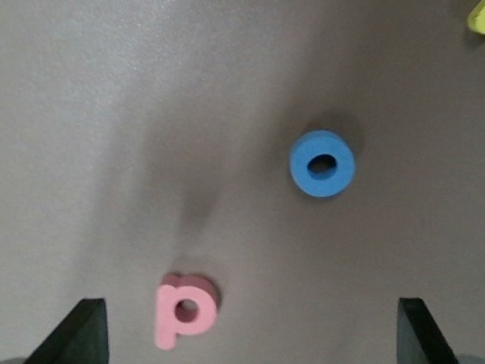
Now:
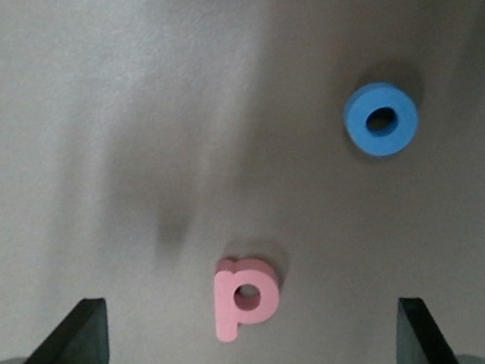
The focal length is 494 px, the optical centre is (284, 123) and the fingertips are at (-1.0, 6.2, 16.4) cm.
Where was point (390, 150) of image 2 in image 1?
[327, 192]
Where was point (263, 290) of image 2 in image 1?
[202, 306]
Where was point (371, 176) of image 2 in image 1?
[309, 214]
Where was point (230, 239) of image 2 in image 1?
[178, 255]
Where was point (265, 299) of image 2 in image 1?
[204, 314]
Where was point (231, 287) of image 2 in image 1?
[173, 300]
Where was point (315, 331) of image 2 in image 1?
[248, 347]
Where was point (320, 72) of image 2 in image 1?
[272, 116]
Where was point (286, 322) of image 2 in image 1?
[222, 336]
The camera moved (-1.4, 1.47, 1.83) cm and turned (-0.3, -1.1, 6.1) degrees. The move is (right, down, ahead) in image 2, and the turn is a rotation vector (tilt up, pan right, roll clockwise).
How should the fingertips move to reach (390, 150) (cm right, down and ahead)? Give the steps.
Same point in image 1: (327, 192)
Lens distortion: small
With the camera's turn undone = (327, 192) rotated by (0.3, 1.1, -6.1) degrees = (343, 184)
Disparity in x = 343 − 390 = -47 px
Pixels from centre = 343 − 284 = 59 px
Depth = (focal length × move right − pixels from centre × move ahead) / disparity = (494 × (-1.4) − 59 × 1.83) / (-47) = (-691.6 − 107.97) / (-47) = -799.57 / (-47) = 17.0 cm
Right of the camera = (x − centre x) × depth / focal length = (390 − 284) × 17.0 / 494 = 3.6 cm
Down from the camera = (y − centre y) × depth / focal length = (150 − 123) × 17.0 / 494 = 0.9 cm
From the fingertips = (right, down, depth) − fingertips = (3.6, 0.9, 17.0) − (-1.0, 6.2, 16.4) = (4.6, -5.3, 0.6) cm
Between the fingers? no
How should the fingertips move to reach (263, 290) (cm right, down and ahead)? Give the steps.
Same point in image 1: (202, 306)
Lens distortion: small
With the camera's turn undone = (202, 306) rotated by (0.3, 1.1, -6.1) degrees = (232, 310)
Disparity in x = 232 − 263 = -31 px
Pixels from centre = 232 − 284 = -52 px
Depth = (focal length × move right − pixels from centre × move ahead) / disparity = (494 × (-1.4) − (-52) × 1.83) / (-31) = (-691.6 − (-95.16)) / (-31) = -596.44 / (-31) = 19.2 cm
Right of the camera = (x − centre x) × depth / focal length = (263 − 284) × 19.2 / 494 = -0.8 cm
Down from the camera = (y − centre y) × depth / focal length = (290 − 123) × 19.2 / 494 = 6.5 cm
From the fingertips = (right, down, depth) − fingertips = (-0.8, 6.5, 19.2) − (-1.0, 6.2, 16.4) = (0.2, 0.3, 2.8) cm
Between the fingers? no
